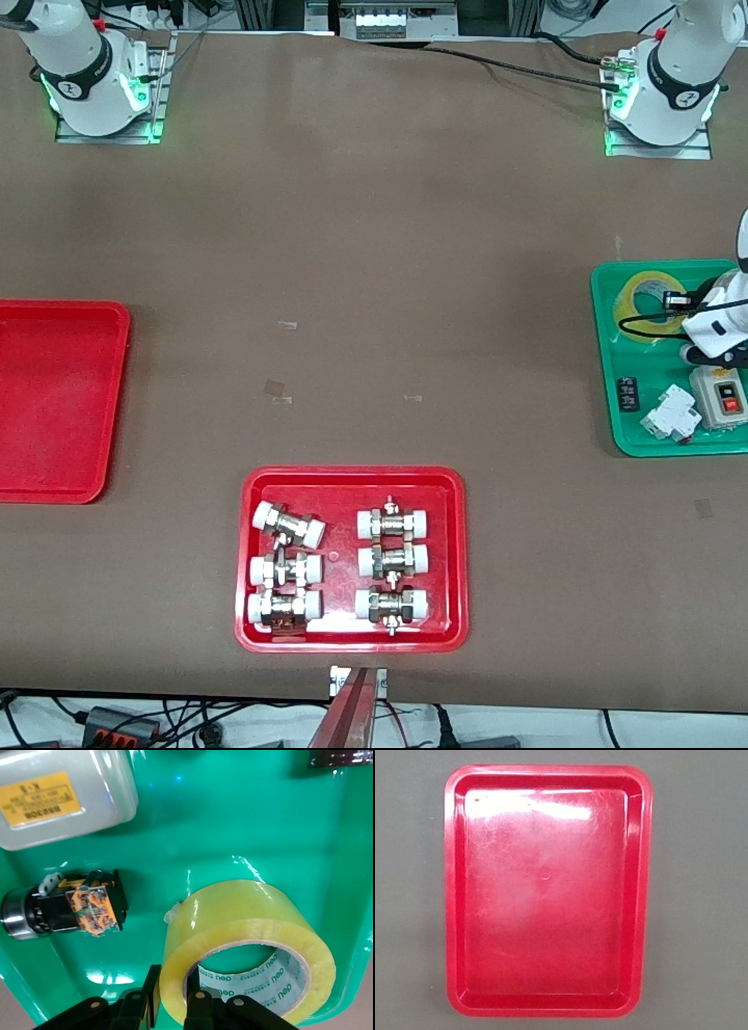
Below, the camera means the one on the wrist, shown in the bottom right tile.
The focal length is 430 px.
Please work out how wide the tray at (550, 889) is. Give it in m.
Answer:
0.266
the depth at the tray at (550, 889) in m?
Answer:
0.588
